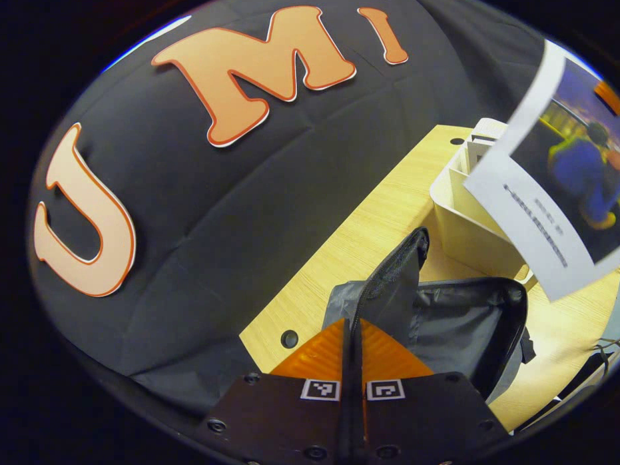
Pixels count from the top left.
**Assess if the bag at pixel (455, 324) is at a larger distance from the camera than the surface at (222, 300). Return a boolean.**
False

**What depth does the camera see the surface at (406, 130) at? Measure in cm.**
Approx. 60.3 cm

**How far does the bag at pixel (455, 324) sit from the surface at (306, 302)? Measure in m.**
Approx. 0.358 m

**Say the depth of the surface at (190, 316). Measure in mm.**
Approx. 415 mm

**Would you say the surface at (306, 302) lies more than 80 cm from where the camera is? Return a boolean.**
False

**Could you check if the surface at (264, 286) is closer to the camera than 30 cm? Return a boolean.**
False

